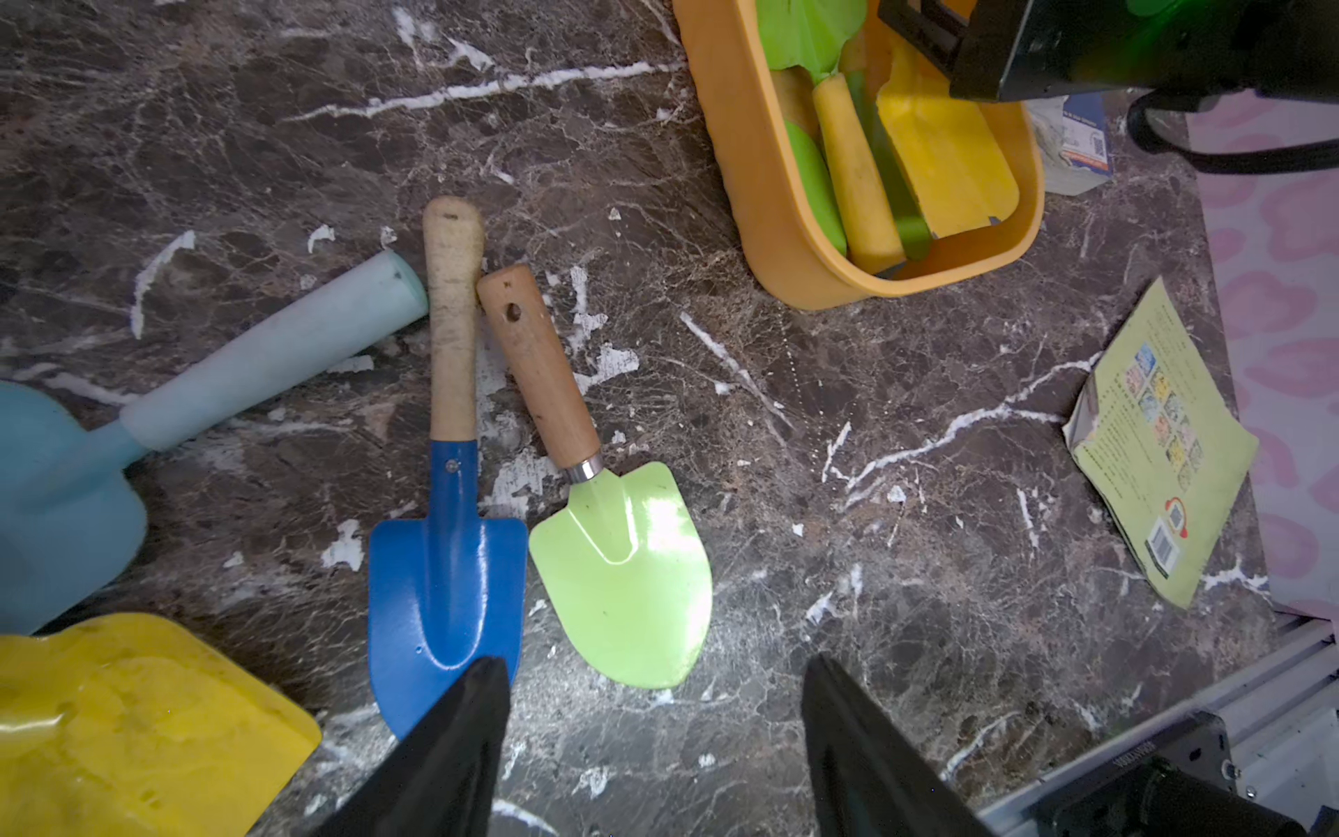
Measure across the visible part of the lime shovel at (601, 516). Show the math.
True size ≈ 19.0 cm
Endpoints: (496, 273), (675, 685)
Size in the image = sqrt((675 - 496)^2 + (685 - 273)^2) = 449 px
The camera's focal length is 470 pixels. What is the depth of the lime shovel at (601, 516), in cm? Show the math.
Distance = focal length * true size / size in the image = 470 * 19.0 / 449 = 19.9 cm
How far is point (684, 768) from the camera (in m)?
0.225
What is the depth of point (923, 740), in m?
0.273
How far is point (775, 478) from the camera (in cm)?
25.6
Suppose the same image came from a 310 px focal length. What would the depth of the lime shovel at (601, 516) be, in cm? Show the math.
Distance = focal length * true size / size in the image = 310 * 19.0 / 449 = 13.1 cm
